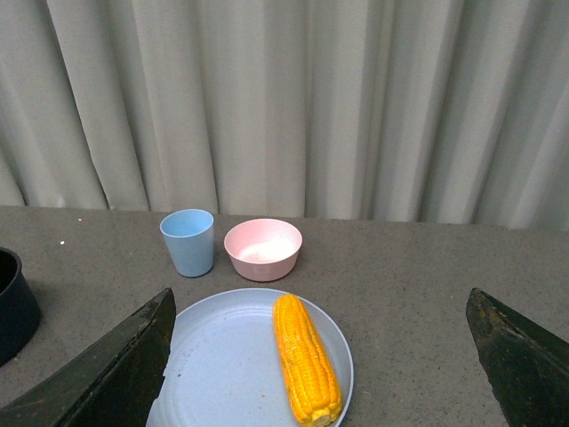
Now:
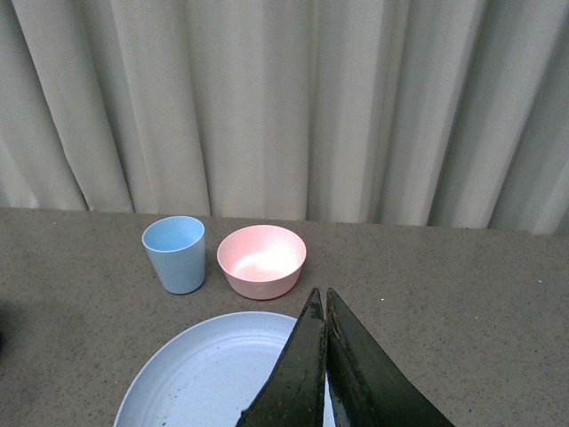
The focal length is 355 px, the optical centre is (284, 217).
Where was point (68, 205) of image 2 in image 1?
[92, 204]
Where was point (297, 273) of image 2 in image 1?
[294, 258]
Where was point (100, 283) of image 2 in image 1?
[121, 268]
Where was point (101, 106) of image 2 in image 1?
[124, 115]
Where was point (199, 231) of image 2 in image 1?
[209, 221]
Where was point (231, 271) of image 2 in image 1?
[236, 256]
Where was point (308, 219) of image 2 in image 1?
[305, 216]
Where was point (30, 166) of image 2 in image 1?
[60, 169]
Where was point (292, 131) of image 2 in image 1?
[290, 136]
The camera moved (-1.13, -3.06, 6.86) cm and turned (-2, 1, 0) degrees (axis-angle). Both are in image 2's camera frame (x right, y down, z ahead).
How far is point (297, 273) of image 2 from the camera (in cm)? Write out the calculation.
In image 1: (294, 258)
Lens distortion: small
Corrected for the turn = (294, 258) rotated by (2, -1, 0) degrees = (288, 245)
Shift in y = 245 − 273 = -28 px
Pixels from centre = 245 − 217 = 28 px
Depth = (focal length × move down − pixels from centre × move ahead) ÷ shift = (355 × (-3.06) − 28 × 6.86) ÷ (-28) = (-1086.3 − 192.08) ÷ (-28) = -1278.38 ÷ (-28) = 45.7 cm
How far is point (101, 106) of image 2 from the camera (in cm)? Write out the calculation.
In image 1: (124, 115)
Lens distortion: small
Corrected for the turn = (124, 115) rotated by (2, -1, 0) degrees = (115, 101)
Shift in x = 115 − 101 = 14 px
Pixels from centre = 115 − 284 = -169 px
Depth = (focal length × move right − pixels from centre × move ahead) ÷ shift = (355 × (-1.13) − (-169) × 6.86) ÷ 14 = (-401.15 − (-1159.34)) ÷ 14 = 758.19 ÷ 14 = 54.2 cm
